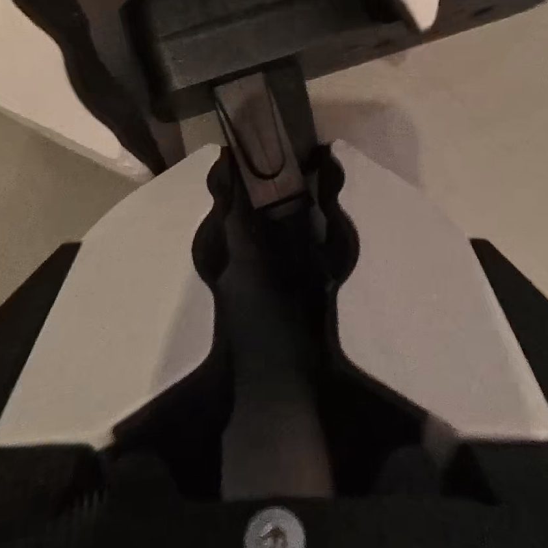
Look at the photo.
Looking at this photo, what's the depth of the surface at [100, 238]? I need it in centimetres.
about 10 centimetres
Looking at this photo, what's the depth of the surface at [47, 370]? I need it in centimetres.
about 8 centimetres
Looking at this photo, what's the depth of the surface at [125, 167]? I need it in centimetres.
about 11 centimetres
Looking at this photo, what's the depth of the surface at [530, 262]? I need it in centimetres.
about 15 centimetres
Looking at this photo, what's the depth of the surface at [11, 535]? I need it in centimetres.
about 6 centimetres
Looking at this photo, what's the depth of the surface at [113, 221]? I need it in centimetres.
about 10 centimetres
